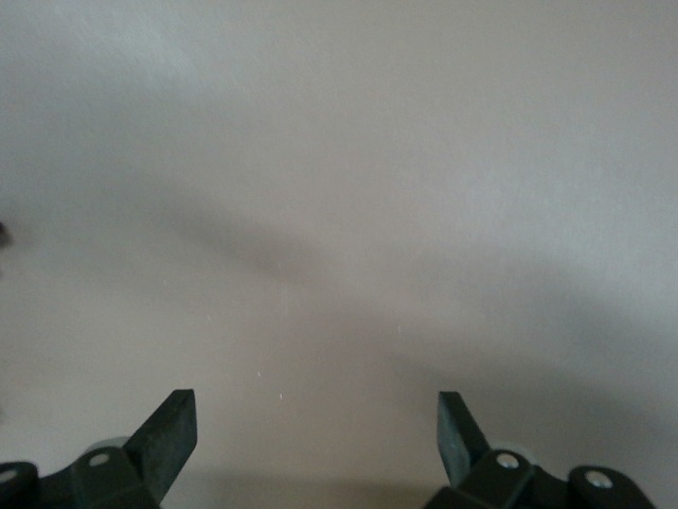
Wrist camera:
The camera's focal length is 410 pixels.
How far away does the spot at (587, 302) sit from the point where this was shot? Answer in a sentence. It's about 12.2 inches away.
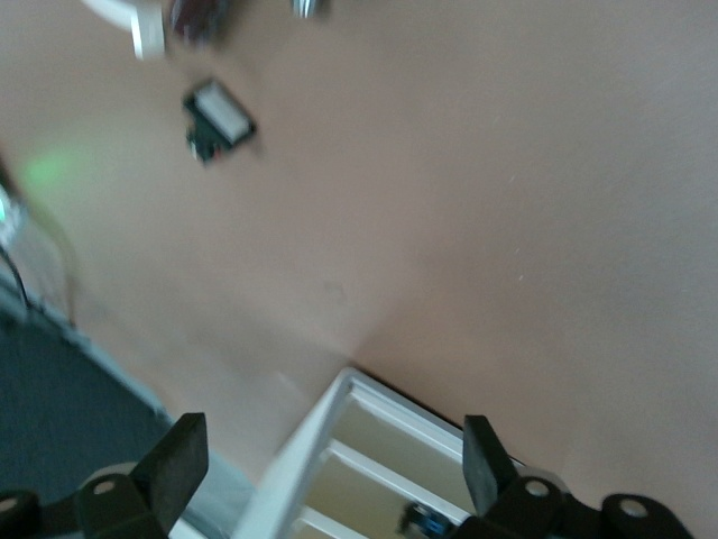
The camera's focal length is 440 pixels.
How far away does the spot at (617, 329) sit from the point where this was shot? Answer in a sentence. It's about 13.5 inches away.
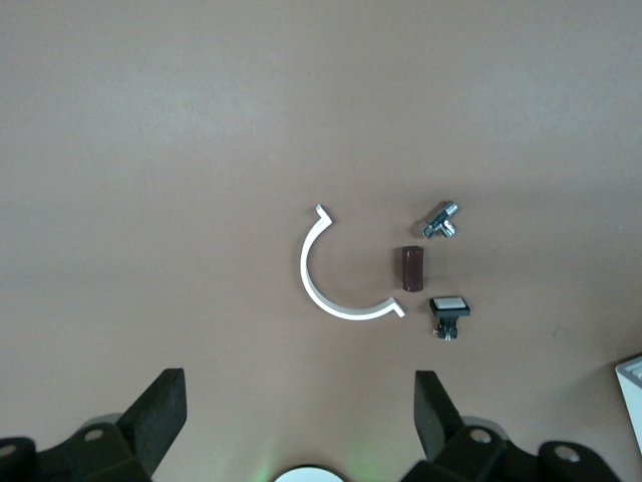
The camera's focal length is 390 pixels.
How far away does the spot at (183, 137) sit from the point where this was shot? Answer in a sentence. It's about 20.6 inches away.
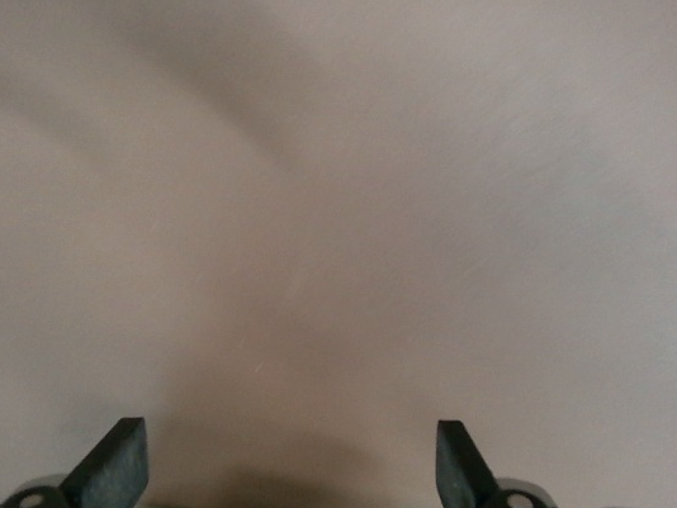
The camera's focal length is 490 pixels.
How far away does the spot at (143, 85) sit from the point where this was shot? Answer in a sentence. It's about 9.4 inches away.
